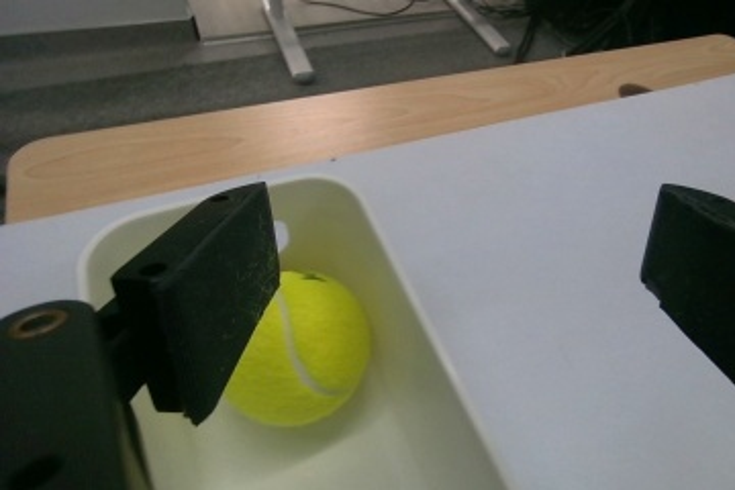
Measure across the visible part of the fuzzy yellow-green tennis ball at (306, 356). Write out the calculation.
Real size ≈ 6.0 cm
Opposite edges: (275, 422), (341, 285)
Size in pixels = √((341 - 275)² + (422 - 285)²) = 152 px
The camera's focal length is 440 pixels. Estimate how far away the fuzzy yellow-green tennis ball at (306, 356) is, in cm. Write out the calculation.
Distance = focal length × real size / size in pixels = 440 × 6.0 / 152 = 17.4 cm
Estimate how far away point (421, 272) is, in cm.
26.7
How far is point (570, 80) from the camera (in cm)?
47.2
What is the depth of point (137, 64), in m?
1.381
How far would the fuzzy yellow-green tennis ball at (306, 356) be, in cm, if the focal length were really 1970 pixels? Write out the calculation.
Distance = focal length × real size / size in pixels = 1970 × 6.0 / 152 = 77.8 cm
